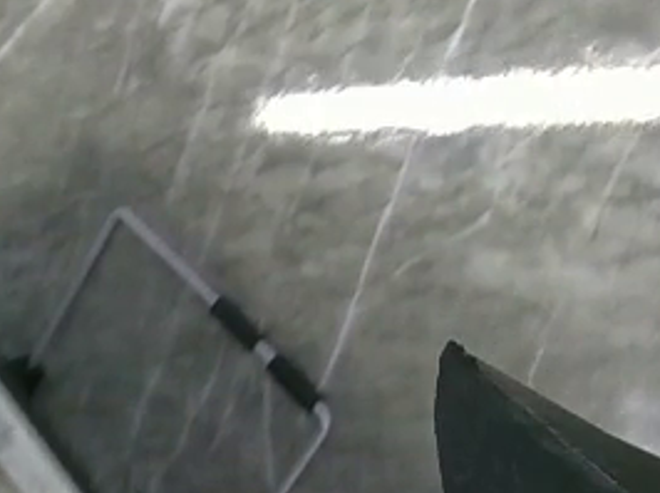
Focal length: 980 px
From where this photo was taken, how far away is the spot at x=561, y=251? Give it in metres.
0.356 m.
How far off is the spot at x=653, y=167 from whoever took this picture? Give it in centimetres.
34.0 cm.
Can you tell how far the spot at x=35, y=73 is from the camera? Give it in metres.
0.495 m.
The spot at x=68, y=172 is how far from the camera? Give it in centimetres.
48.3 cm.
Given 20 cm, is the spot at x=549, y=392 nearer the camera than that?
Nope.
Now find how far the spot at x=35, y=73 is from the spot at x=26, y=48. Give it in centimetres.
1.6 cm.
